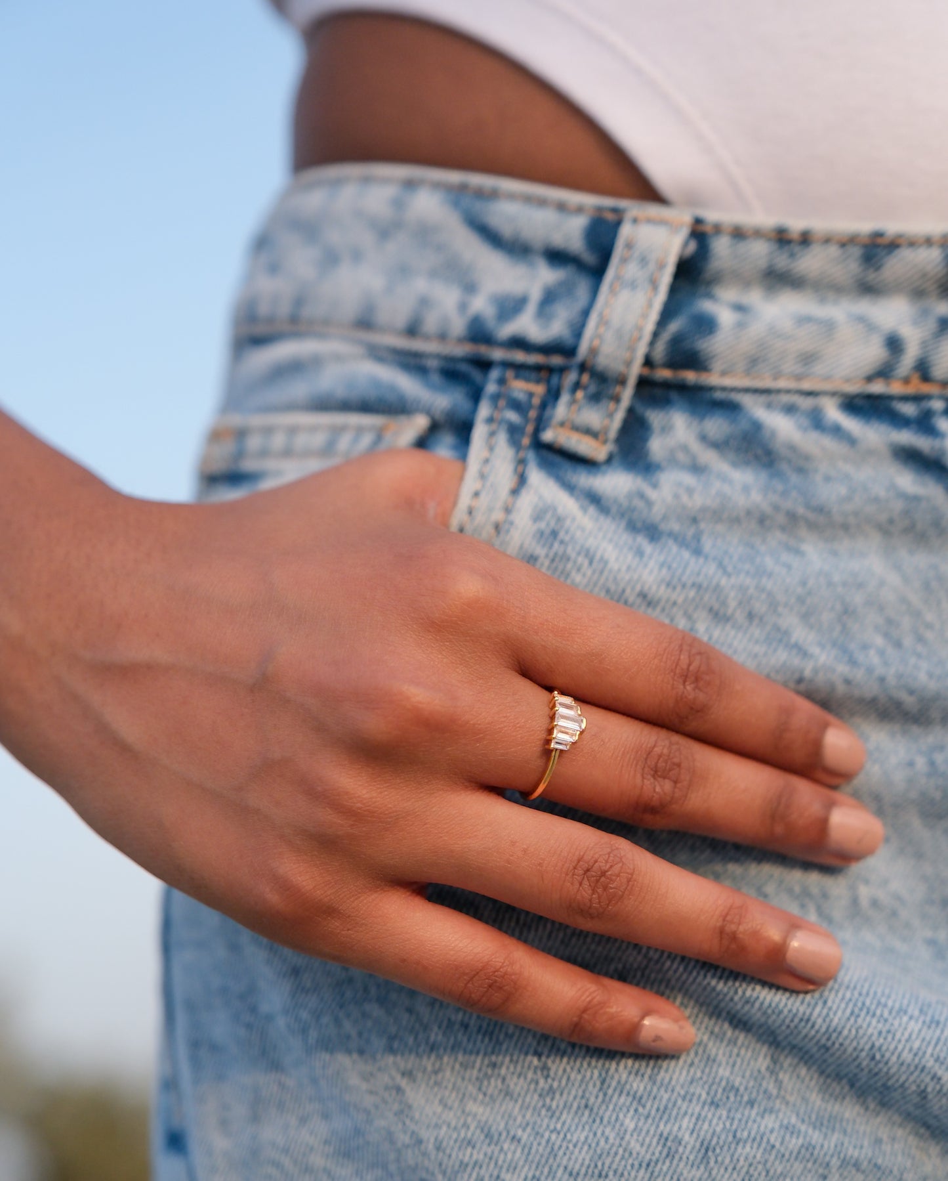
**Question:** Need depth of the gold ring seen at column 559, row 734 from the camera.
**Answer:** approximately 227 mm

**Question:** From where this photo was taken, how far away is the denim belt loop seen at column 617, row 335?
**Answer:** approximately 239 mm

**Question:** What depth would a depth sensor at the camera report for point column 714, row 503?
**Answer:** approximately 243 mm

